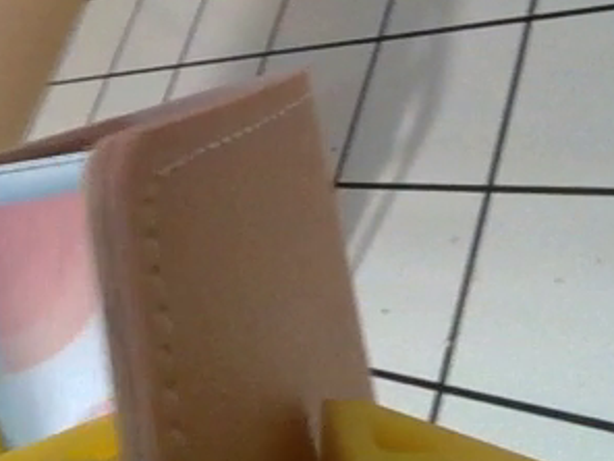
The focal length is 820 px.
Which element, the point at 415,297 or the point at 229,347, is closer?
the point at 229,347

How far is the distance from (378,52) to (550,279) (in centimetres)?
19.1

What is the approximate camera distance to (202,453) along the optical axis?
0.07 metres

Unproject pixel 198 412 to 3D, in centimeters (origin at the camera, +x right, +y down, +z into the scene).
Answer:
(-0.9, 1.5, 6.9)

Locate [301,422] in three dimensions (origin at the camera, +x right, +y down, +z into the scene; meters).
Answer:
(-0.001, 0.021, 0.093)

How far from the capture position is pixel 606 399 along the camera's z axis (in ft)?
1.13

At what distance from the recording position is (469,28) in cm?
46.7

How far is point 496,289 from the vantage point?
39.4 centimetres

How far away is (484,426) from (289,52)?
291 millimetres

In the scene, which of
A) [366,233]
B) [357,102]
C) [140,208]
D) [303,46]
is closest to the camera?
[140,208]

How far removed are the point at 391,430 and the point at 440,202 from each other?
355 mm

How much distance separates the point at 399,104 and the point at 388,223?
75 mm

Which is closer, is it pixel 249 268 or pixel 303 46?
pixel 249 268

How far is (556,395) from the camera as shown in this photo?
0.36 meters

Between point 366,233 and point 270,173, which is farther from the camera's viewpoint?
point 366,233

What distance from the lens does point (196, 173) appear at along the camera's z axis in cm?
7.3

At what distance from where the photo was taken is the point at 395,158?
1.519ft

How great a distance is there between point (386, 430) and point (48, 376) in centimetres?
5.8

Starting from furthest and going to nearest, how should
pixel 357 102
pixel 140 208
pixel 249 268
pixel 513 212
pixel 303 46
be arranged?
pixel 303 46
pixel 357 102
pixel 513 212
pixel 249 268
pixel 140 208

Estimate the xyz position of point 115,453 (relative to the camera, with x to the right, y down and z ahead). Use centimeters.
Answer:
(-1.9, 2.1, 8.0)

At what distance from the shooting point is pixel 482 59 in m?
0.45

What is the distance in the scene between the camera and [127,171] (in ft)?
0.20

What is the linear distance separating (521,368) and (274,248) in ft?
0.98
